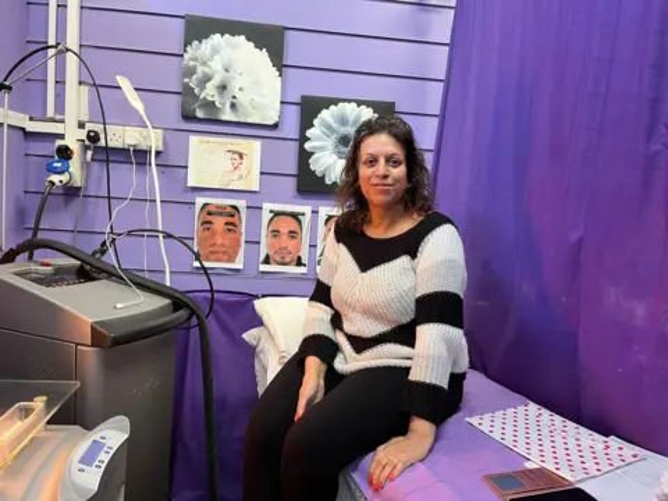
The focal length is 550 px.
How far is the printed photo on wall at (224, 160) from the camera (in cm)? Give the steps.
Edges: (187, 164), (260, 164)
Actual size ~ 24.9 cm
Size in the image = 260 - 187 = 73 px
Depth = focal length * actual size / size in the image = 550 * 24.9 / 73 = 187.6 cm
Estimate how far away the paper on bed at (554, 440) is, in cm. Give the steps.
Edges: (466, 420), (642, 456)
Actual size ~ 36.6 cm
Size in the image = sqrt((642 - 466)**2 + (456 - 420)**2) = 180 px
Depth = focal length * actual size / size in the image = 550 * 36.6 / 180 = 111.8 cm
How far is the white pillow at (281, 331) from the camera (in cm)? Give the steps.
Edges: (283, 296), (283, 363)
Actual size ~ 20.0 cm
Size in the image = 363 - 296 = 67 px
Depth = focal length * actual size / size in the image = 550 * 20.0 / 67 = 164.2 cm
